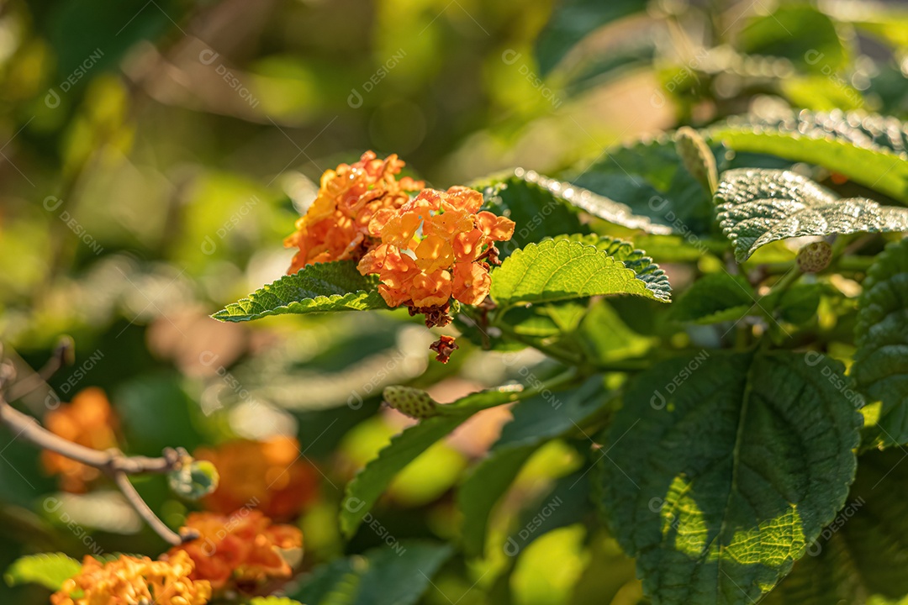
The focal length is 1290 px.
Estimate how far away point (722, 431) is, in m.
0.271
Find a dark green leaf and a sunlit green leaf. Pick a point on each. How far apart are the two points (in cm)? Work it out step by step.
Dark green leaf: pixel (409, 453), depth: about 26.9 cm
Sunlit green leaf: pixel (566, 276), depth: about 24.5 cm
Difference in the image plane: about 4.8 cm
Depth difference = 26.9 - 24.5 = 2.4 cm
Distance = sqrt(difference in the image plane^2 + depth difference^2) = sqrt(4.8^2 + 2.4^2) = 5.4 cm
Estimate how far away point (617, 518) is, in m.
0.265
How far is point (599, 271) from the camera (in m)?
0.238
